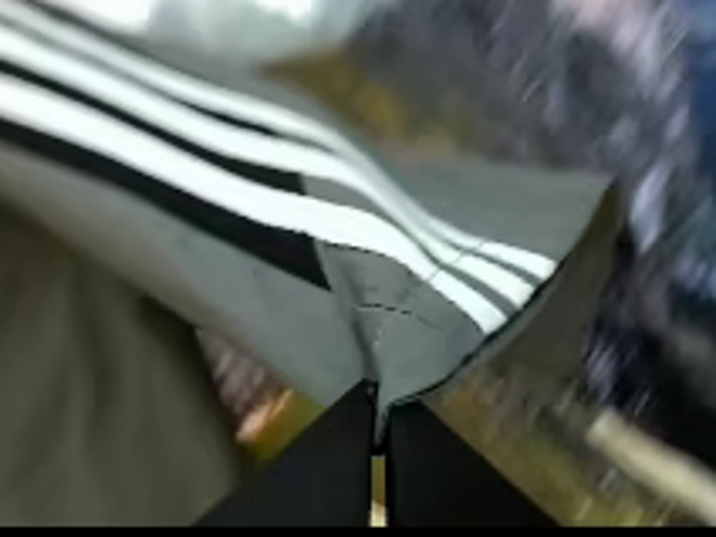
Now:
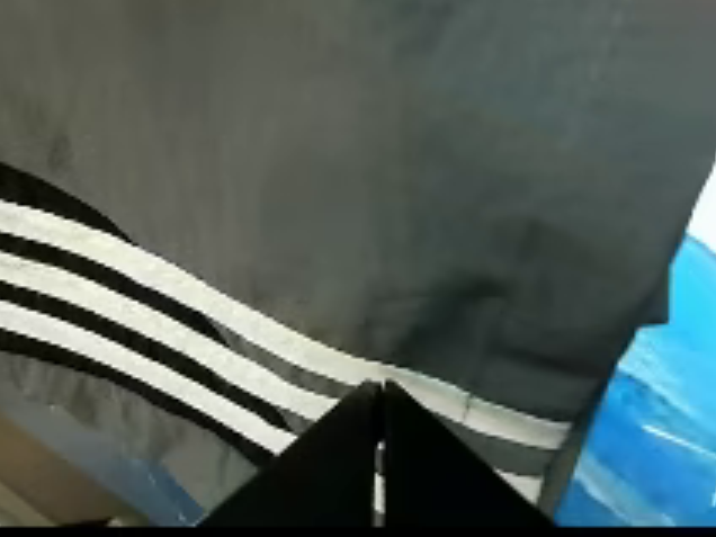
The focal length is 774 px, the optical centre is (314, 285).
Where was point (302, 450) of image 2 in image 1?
on the gripper
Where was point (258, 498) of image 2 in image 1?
on the gripper
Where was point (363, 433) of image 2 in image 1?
on the gripper
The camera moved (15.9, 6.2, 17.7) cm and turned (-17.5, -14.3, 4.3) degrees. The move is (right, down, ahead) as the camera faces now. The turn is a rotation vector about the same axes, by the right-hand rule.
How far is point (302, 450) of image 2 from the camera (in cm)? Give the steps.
In image 1: it moves with the camera, so can't triangulate
Estimated depth ~ 12.7 cm
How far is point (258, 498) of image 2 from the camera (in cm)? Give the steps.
In image 1: it moves with the camera, so can't triangulate
Estimated depth ~ 11.1 cm
